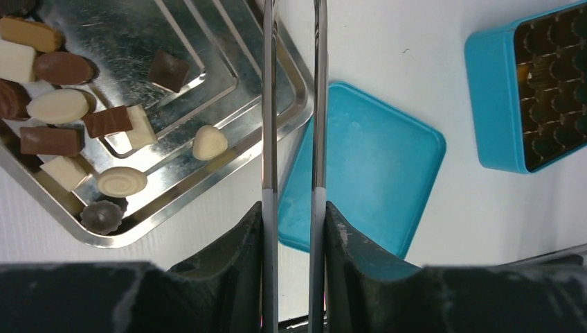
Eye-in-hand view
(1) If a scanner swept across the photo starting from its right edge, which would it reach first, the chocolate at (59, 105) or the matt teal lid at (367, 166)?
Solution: the matt teal lid
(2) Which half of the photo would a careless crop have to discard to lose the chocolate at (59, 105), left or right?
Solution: left
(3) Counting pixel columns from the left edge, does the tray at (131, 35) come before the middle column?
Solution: yes
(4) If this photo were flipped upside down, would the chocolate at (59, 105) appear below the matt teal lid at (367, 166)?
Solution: yes
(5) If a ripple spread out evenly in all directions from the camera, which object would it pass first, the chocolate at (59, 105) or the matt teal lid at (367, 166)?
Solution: the chocolate
